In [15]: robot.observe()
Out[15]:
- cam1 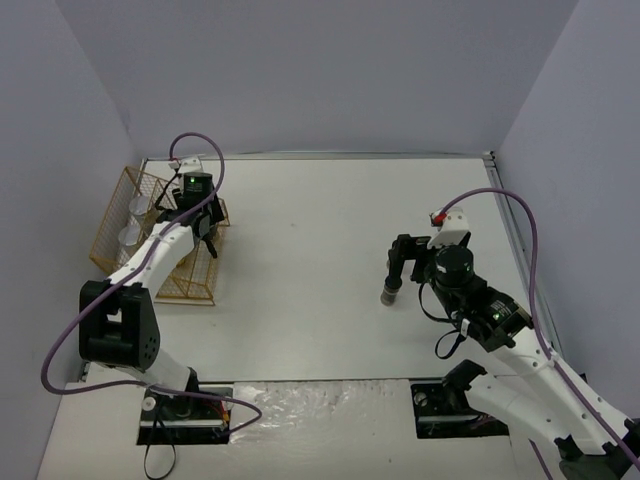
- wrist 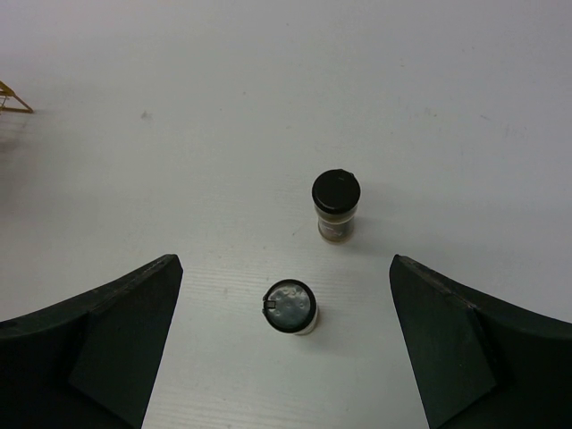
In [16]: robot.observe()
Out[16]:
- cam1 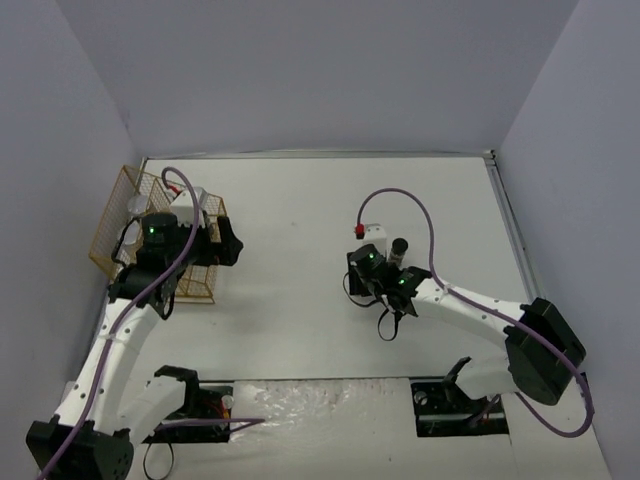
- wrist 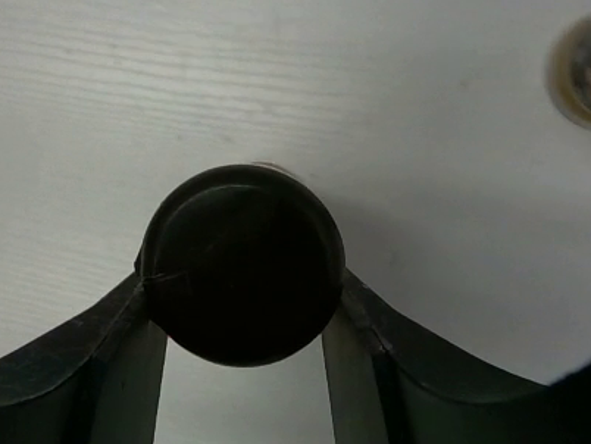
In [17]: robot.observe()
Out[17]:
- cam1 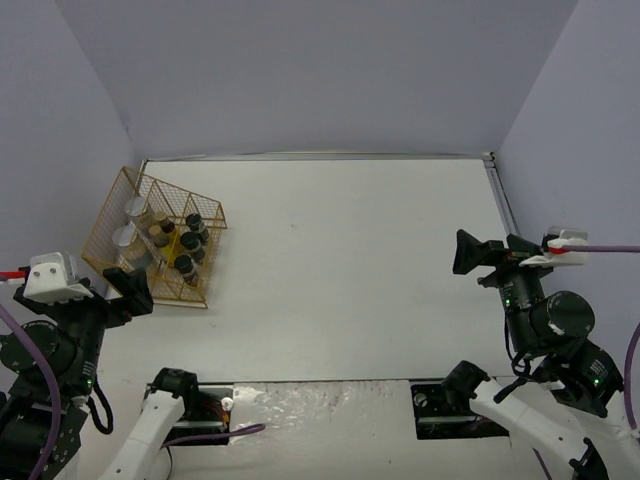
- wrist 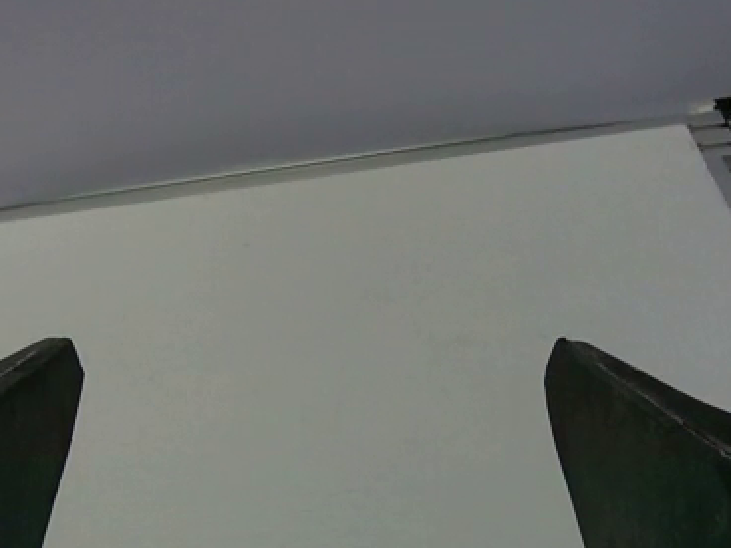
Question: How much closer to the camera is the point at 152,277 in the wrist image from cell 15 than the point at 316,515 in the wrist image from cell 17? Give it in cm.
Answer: 43.5

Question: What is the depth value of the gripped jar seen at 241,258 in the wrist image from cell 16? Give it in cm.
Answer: 11.3

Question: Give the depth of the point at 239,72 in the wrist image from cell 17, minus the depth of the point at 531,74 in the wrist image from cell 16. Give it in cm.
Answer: 56.4

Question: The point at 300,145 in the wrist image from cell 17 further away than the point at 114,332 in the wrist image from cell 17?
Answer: Yes

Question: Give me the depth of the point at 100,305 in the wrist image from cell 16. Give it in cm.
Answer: 11.0

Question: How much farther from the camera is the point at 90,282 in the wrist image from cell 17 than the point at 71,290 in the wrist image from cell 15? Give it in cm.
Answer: 35.3

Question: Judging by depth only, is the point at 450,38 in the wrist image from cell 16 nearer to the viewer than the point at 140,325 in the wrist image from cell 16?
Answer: No

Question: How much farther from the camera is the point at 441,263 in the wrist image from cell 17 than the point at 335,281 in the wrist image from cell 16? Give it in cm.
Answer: 58.8

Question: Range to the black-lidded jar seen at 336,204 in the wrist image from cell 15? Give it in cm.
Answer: 29.1

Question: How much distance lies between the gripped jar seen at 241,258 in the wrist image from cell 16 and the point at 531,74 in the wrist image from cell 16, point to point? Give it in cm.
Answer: 14.7

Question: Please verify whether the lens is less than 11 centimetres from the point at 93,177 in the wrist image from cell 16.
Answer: No

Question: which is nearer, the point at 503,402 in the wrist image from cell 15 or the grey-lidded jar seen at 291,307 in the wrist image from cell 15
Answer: point at 503,402 in the wrist image from cell 15

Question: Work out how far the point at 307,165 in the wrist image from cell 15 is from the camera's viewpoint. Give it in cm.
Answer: 42.3

